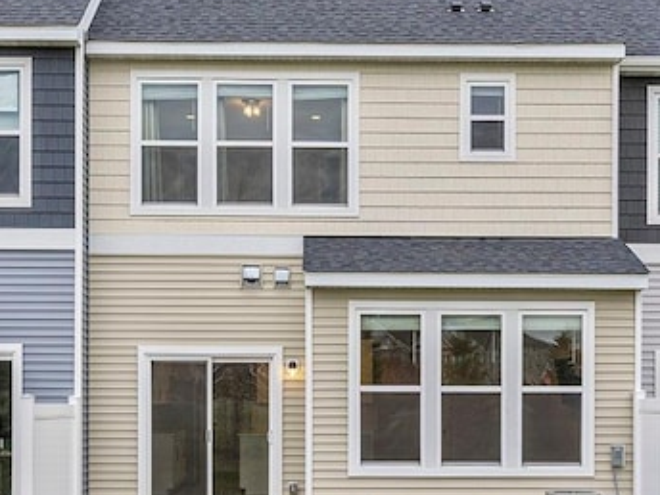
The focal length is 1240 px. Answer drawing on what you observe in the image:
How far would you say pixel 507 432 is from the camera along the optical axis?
12.2 metres

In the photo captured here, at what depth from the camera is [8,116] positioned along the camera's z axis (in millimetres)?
12753

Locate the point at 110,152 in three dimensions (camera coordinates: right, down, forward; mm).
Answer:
(-2299, -991, 13093)

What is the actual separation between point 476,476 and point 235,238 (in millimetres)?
3504

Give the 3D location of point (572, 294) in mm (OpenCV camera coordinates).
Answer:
(2406, 467, 12320)

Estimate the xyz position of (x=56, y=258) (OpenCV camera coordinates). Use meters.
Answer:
(-2.77, 0.11, 12.64)

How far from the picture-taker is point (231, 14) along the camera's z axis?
1362cm

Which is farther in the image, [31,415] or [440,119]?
[440,119]

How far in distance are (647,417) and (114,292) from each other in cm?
556

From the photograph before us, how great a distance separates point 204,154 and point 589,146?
4.07 m

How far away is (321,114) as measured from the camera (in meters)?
13.3

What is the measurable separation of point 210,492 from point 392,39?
201 inches

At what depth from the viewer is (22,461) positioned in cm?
1119

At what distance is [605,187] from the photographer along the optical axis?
1323cm

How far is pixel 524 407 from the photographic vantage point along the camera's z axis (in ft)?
40.3

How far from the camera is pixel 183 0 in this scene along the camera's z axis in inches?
550

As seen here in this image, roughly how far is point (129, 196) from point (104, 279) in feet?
2.96

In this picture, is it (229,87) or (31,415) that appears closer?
(31,415)

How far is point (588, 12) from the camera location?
544 inches

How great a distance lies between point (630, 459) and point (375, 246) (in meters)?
3.33

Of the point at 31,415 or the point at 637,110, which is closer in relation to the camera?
the point at 31,415
